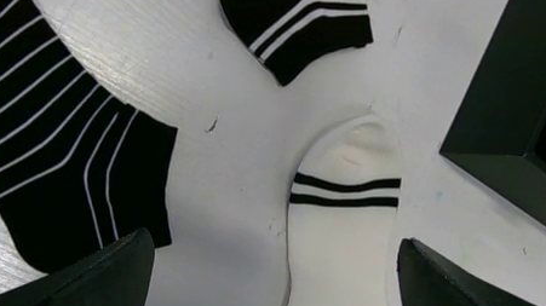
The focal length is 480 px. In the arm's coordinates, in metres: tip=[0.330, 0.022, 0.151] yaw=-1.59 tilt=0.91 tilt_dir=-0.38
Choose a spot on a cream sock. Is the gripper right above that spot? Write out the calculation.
Cream sock: at (339, 260)
Going straight down, the gripper lands at: (185, 208)
Gap right in the image ≈ 0.102 m
Gap up in the image ≈ -0.037 m
Image right, in the arm's axes = (cos(yaw), sin(yaw)) = (cos(-1.59), sin(-1.59)) = (-0.019, -1.000)
Image up, in the arm's axes = (-sin(yaw), cos(yaw)) = (1.000, -0.019)
Move = gap right × image right + gap up × image up = 0.102 × (-0.019, -1.000) + (-0.037) × (1.000, -0.019) = (-0.039, -0.101) m
New position = tip + move = (0.330, 0.022) + (-0.039, -0.101) = (0.291, -0.079) m
Distance to move = √((-0.039)² + (-0.101)²) = 0.108 m
Lined up (within 0.02 m)? 0.108 ≥ 0.02, so no
